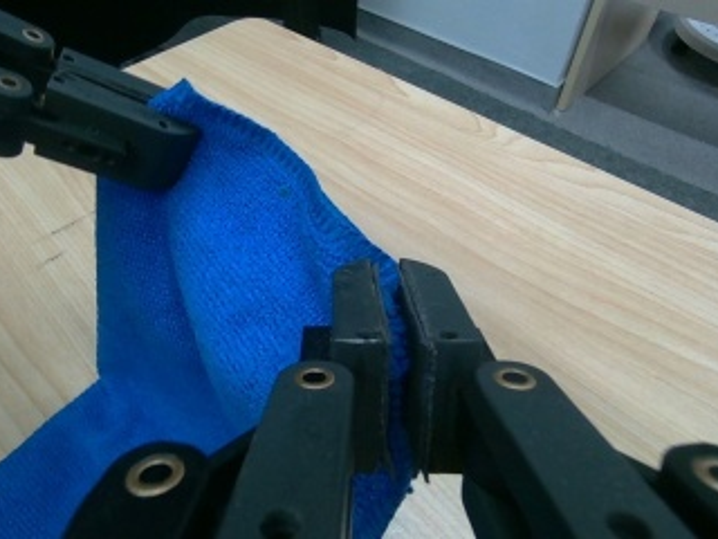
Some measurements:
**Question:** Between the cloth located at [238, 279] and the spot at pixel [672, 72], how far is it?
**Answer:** about 185 centimetres

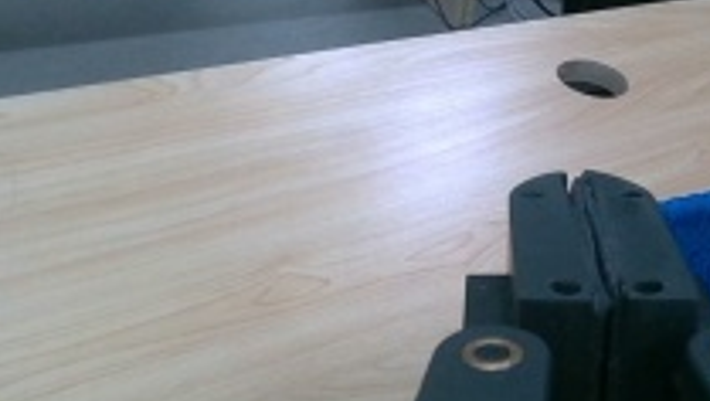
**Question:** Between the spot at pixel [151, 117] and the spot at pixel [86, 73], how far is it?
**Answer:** about 120 centimetres

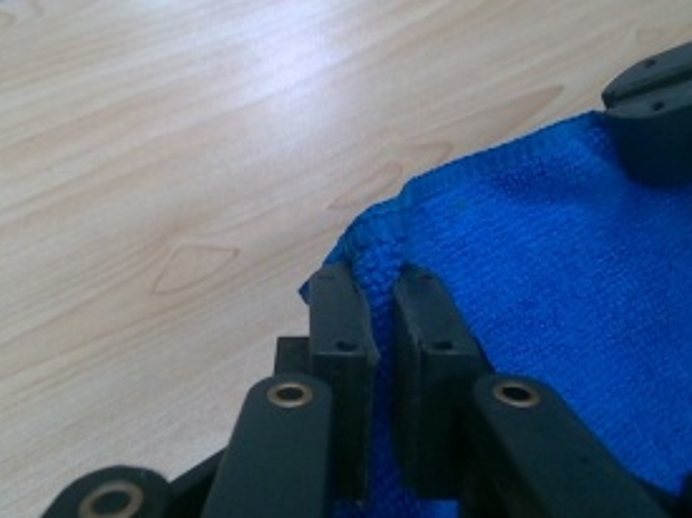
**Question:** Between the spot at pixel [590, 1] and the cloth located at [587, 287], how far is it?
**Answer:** about 25 centimetres

